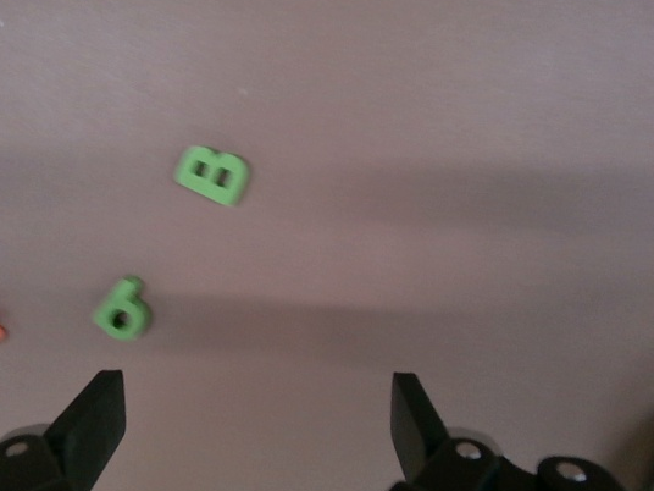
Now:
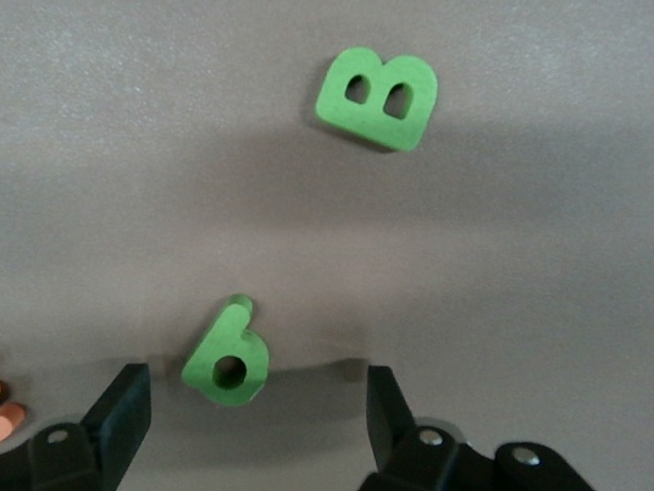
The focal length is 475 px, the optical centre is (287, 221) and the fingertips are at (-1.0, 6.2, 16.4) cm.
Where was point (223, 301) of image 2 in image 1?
[122, 278]
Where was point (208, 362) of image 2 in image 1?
[107, 312]
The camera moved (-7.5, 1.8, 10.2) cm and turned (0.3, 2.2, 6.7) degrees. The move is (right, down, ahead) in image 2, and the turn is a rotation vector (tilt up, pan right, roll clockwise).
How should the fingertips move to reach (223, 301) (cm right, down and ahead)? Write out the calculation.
Match in image 1: (122, 278)
Lens distortion: small
Without the rotation = (122, 278) rotated by (-0.3, -2.2, -6.7) degrees = (109, 302)
Disparity in x = 109 - 223 = -114 px
Pixels from centre = 109 - 287 = -178 px
Depth = (focal length * move right - pixels from centre * move ahead) / disparity = (475 * (-7.5) - (-178) * 10.2) / (-114) = (-3562.5 - (-1815.6)) / (-114) = -1746.9 / (-114) = 15.3 cm
Right of the camera = (x - centre x) * depth / focal length = (223 - 287) * 15.3 / 475 = -2.1 cm
Down from the camera = (y - centre y) * depth / focal length = (301 - 221) * 15.3 / 475 = 2.6 cm
From the fingertips = (right, down, depth) - fingertips = (-2.1, 2.6, 15.3) - (-1.0, 6.2, 16.4) = (-1.1, -3.6, -1.1) cm
Would the fingertips close on that exact spot? no
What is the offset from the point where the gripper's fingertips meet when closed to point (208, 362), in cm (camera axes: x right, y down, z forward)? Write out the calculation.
Match in image 1: (107, 312)
Lens distortion: small
Without the rotation = (107, 312) rotated by (-0.3, -2.2, -6.7) degrees = (98, 338)
Disparity in x = 98 - 208 = -110 px
Pixels from centre = 98 - 287 = -189 px
Depth = (focal length * move right - pixels from centre * move ahead) / disparity = (475 * (-7.5) - (-189) * 10.2) / (-110) = (-3562.5 - (-1927.8)) / (-110) = -1634.7 / (-110) = 14.9 cm
Right of the camera = (x - centre x) * depth / focal length = (208 - 287) * 14.9 / 475 = -2.5 cm
Down from the camera = (y - centre y) * depth / focal length = (362 - 221) * 14.9 / 475 = 4.4 cm
From the fingertips = (right, down, depth) - fingertips = (-2.5, 4.4, 14.9) - (-1.0, 6.2, 16.4) = (-1.5, -1.8, -1.5) cm
Would the fingertips close on that exact spot? no
